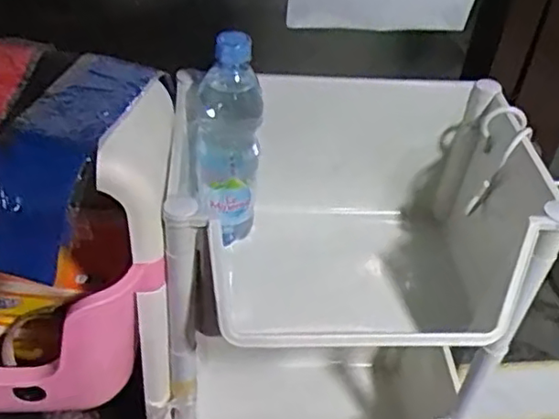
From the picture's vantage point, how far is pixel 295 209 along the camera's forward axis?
2.558 feet

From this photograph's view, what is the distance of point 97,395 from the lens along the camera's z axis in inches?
23.74

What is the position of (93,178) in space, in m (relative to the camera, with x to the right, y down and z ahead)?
(-0.133, -0.022, 0.458)

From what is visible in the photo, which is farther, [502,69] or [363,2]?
[363,2]

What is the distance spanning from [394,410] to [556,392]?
45.2cm

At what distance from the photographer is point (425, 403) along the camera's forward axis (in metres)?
0.965

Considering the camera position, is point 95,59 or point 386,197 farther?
point 386,197

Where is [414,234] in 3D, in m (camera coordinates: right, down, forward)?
(0.163, 0.030, 0.775)

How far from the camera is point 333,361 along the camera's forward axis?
3.161 feet

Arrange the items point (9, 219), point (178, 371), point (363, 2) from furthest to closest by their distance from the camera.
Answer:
point (363, 2), point (178, 371), point (9, 219)

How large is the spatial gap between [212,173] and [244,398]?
391 millimetres

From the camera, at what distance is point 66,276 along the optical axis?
0.622 m

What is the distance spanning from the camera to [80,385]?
57.7 cm

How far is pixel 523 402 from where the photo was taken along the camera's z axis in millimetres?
1261

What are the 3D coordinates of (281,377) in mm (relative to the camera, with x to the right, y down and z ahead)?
(3, 245, 935)

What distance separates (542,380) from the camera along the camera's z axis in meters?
1.225

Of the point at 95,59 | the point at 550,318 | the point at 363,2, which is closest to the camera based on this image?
the point at 95,59

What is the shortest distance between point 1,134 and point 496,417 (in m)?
1.159

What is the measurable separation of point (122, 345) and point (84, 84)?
23.3 cm

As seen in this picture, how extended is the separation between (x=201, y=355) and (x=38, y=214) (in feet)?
1.627

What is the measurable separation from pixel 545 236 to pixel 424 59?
32.5 centimetres

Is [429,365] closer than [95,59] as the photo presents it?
No

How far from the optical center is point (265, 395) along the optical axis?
3.026ft
